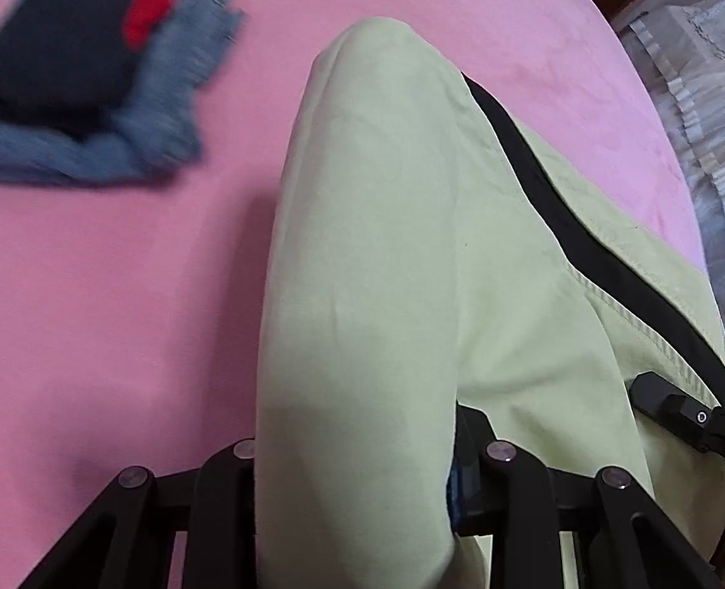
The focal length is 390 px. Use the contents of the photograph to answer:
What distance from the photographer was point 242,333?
24.8 centimetres

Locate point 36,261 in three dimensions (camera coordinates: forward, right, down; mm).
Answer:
(209, -237, -21)

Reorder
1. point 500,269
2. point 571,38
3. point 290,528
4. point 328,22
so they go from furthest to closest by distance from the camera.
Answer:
point 571,38
point 328,22
point 500,269
point 290,528

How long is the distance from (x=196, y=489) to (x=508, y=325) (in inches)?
5.46

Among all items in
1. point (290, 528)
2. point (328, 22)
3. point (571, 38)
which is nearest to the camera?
point (290, 528)

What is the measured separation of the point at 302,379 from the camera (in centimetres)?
7.8

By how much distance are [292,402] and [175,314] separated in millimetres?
190

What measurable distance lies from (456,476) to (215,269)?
218mm

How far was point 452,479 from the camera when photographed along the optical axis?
7.5cm

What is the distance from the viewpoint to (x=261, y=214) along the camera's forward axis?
0.271m

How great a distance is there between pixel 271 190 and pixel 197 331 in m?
0.116

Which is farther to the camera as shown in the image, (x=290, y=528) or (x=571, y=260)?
(x=571, y=260)

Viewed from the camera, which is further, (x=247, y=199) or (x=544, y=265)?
(x=247, y=199)

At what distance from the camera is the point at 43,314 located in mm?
204

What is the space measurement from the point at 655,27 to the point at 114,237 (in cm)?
208.2

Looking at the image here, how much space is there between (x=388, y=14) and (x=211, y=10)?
231 mm

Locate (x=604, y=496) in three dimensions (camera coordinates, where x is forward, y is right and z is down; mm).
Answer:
(59, 48, 41)

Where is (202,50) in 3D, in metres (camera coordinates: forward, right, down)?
(0.261, -0.137, -0.205)

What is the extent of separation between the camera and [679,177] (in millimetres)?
609

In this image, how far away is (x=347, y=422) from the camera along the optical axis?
0.073 m

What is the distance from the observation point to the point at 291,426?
0.238ft

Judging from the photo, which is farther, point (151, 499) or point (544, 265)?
point (544, 265)

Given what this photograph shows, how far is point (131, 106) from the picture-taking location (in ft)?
0.733
